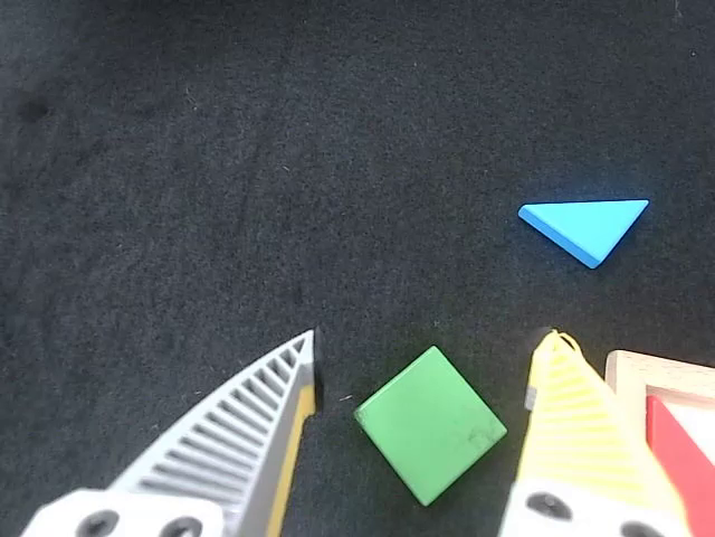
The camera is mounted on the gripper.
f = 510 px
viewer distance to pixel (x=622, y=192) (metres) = 0.199
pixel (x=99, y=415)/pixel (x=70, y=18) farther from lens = pixel (x=70, y=18)
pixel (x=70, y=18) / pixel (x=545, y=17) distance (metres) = 0.219
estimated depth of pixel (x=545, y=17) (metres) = 0.233
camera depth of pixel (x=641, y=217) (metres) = 0.195
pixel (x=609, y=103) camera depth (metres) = 0.215
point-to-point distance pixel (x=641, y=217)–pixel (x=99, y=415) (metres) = 0.209
